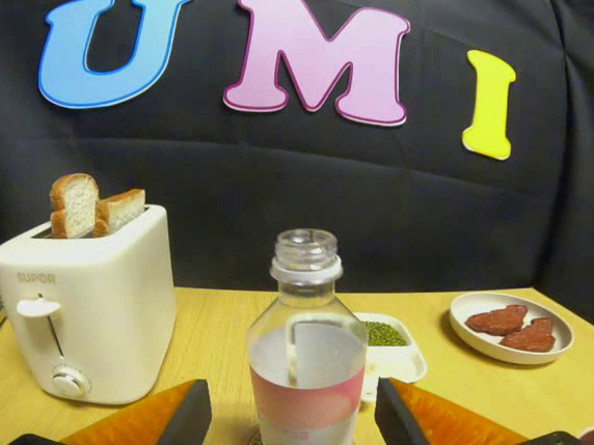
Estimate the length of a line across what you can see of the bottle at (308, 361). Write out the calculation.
Physical size ≈ 5.2 cm
Edge pixels: (248, 359), (366, 363)
Size in the image = sqrt((366 - 248)^2 + (363 - 359)^2) = 118 px
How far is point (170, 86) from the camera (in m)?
0.476
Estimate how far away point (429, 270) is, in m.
0.702
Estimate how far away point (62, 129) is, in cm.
44.7
